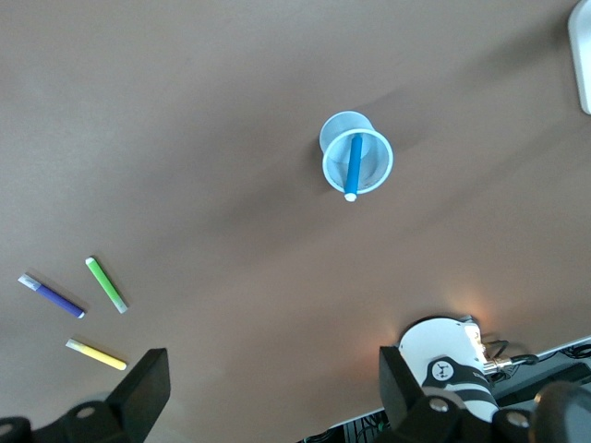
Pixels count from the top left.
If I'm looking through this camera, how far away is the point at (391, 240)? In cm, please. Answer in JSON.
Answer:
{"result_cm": 63.7}
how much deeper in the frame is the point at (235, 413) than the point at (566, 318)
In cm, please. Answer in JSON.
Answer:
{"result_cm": 15.8}
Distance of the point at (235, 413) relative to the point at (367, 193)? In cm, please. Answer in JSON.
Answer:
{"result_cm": 67.1}
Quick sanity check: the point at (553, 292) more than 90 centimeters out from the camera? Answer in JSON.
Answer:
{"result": false}
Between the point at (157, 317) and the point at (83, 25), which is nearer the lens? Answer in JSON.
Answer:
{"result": "point at (83, 25)"}
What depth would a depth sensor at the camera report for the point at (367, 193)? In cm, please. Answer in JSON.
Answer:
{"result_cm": 58.9}
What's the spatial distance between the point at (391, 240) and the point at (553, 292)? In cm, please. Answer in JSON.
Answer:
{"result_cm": 36.2}
